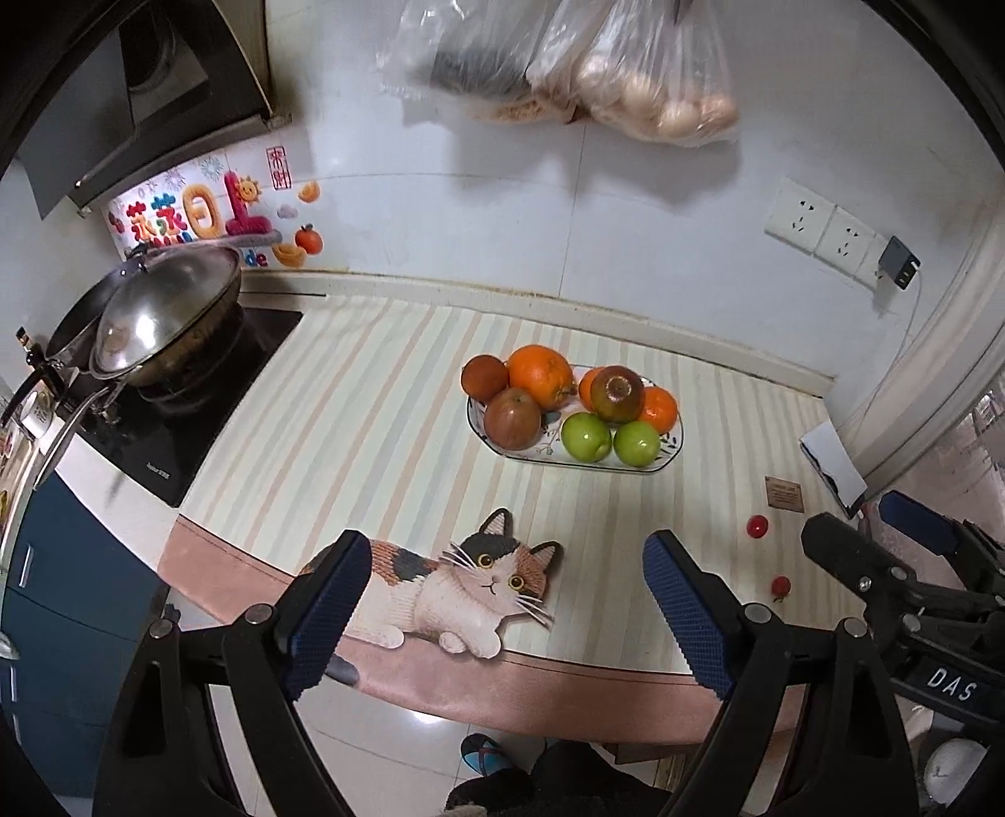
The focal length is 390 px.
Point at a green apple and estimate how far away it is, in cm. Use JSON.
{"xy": [584, 432], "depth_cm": 41.3}
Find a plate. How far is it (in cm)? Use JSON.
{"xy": [549, 449], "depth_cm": 45.3}
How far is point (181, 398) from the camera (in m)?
0.44
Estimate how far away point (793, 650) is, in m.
0.05
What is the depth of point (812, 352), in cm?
50.1
